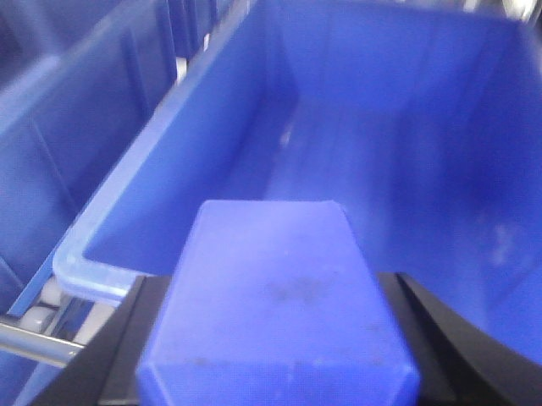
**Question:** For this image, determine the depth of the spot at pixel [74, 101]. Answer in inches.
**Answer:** 17.4 inches

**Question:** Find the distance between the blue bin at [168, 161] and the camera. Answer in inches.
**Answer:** 14.5 inches

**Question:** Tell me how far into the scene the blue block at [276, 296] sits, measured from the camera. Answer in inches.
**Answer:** 3.1 inches

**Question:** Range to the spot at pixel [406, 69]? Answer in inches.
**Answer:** 23.6 inches

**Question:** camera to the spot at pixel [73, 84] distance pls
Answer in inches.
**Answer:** 17.0 inches

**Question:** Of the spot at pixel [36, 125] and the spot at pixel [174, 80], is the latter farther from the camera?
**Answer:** yep

